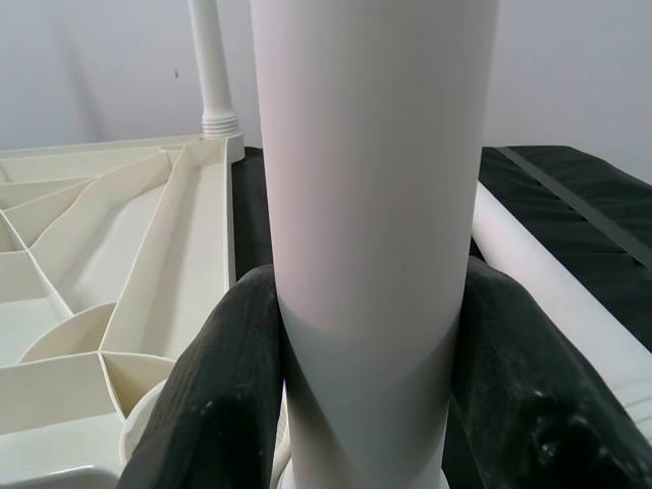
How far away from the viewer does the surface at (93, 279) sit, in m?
0.287 metres
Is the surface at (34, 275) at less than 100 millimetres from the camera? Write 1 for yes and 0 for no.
0
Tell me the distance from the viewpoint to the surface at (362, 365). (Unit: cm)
6.8 centimetres
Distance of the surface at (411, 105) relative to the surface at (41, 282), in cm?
28.4 centimetres
